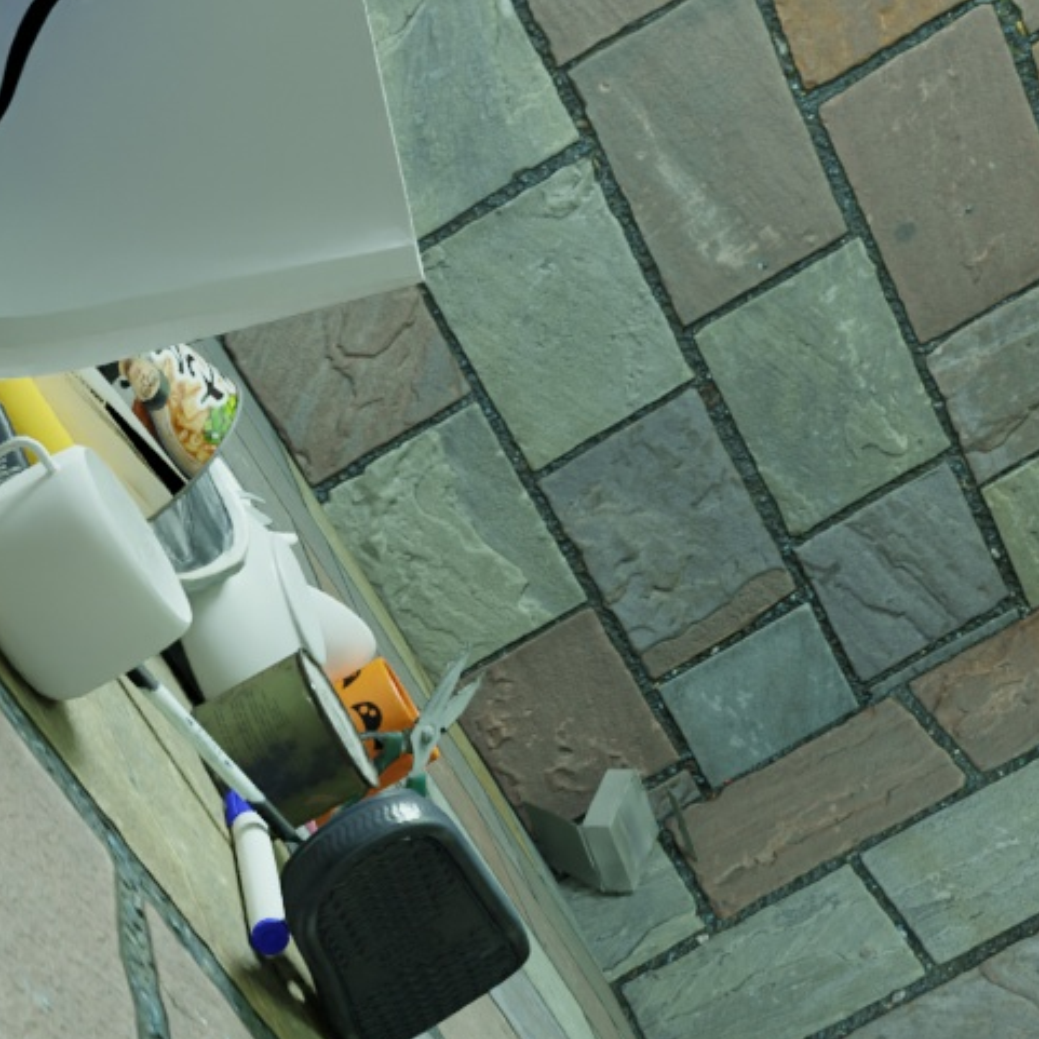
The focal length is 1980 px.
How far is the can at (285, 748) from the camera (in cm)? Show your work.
Edges: (249, 676), (324, 818)
Actual span ≈ 9.0 cm
Span in pixels = √((324 − 249)² + (818 − 676)²) = 161 px
Distance from the camera = focal length × actual span / span in pixels = 1980 × 9.0 / 161 = 110.7 cm
